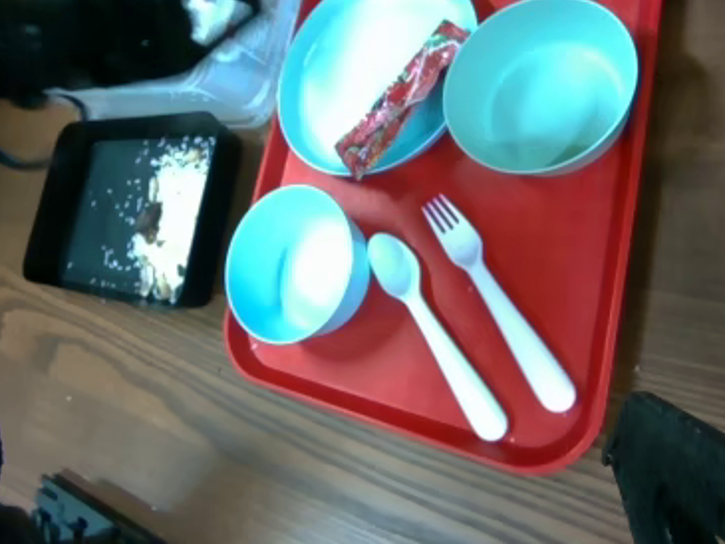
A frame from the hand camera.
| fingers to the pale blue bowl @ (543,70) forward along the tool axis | 14.5 in. |
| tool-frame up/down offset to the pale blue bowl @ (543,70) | Down: 1.6 in. |
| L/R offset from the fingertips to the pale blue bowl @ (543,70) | Right: 6.4 in. |
